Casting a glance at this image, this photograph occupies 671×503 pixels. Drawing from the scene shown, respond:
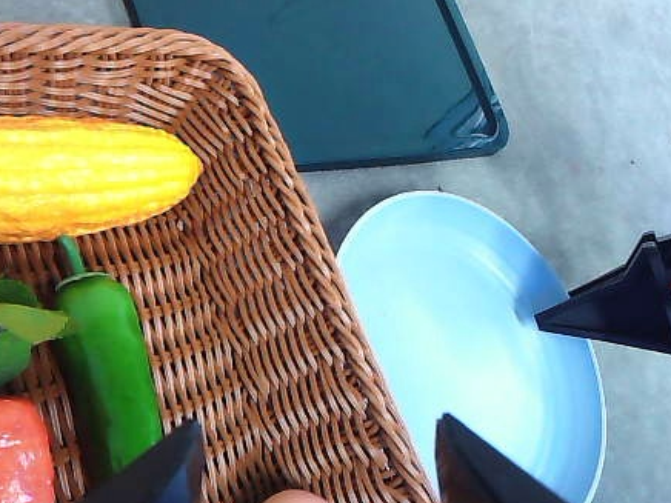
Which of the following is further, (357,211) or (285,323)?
(357,211)

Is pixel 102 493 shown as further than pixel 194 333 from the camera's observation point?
No

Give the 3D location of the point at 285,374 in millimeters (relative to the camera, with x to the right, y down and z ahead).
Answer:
(-22, 54, 306)

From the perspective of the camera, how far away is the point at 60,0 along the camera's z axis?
0.358 meters

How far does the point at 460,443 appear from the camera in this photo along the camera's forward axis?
113 millimetres

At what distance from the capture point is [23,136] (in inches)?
9.92

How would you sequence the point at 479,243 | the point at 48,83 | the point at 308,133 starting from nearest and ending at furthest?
the point at 48,83
the point at 308,133
the point at 479,243

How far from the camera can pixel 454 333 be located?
42.1 cm

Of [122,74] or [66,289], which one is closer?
[66,289]

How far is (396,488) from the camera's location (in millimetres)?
285

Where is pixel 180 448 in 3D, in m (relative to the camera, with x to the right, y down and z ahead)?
(-0.025, 0.032, 0.111)

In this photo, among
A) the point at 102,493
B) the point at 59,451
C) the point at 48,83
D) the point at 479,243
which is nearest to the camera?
the point at 102,493

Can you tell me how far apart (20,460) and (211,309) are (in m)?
0.117

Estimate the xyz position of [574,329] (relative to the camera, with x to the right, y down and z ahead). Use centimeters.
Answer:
(14.9, 4.9, 43.6)

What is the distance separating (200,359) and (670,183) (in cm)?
51.9

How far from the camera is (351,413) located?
11.54 inches

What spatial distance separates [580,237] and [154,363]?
36.4 cm

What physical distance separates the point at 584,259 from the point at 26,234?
1.332 feet

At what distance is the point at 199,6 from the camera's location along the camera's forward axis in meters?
0.403

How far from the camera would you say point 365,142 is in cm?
43.6

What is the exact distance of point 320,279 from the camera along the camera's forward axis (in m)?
0.298

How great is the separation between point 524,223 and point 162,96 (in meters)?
0.291

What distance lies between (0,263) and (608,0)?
678 mm
